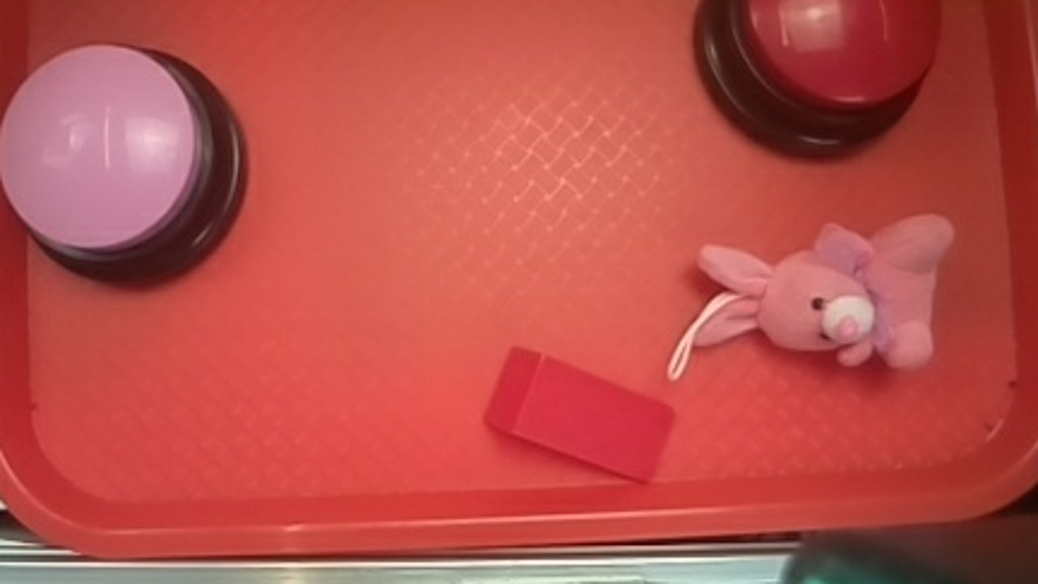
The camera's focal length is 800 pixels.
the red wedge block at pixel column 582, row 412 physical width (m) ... 0.032
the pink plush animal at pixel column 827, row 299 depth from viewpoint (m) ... 0.266
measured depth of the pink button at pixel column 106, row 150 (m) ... 0.259
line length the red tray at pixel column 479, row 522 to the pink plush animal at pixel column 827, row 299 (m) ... 0.142
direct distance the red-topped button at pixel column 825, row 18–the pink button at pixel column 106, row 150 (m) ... 0.247
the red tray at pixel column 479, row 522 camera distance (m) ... 0.280
